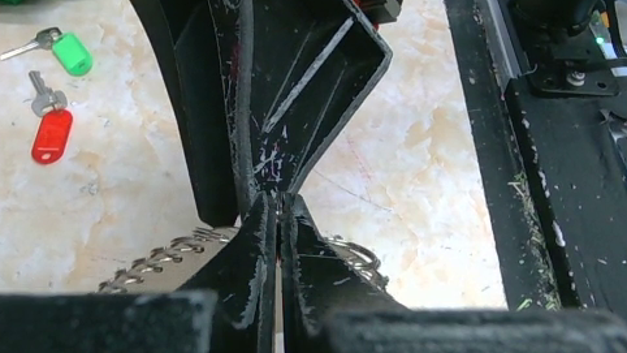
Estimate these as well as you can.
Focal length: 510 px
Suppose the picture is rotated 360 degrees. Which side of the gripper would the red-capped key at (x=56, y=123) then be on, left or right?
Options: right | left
left
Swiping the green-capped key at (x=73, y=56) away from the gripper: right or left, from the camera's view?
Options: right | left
left
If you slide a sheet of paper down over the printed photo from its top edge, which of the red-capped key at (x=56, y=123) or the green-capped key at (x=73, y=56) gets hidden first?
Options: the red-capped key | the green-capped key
the green-capped key
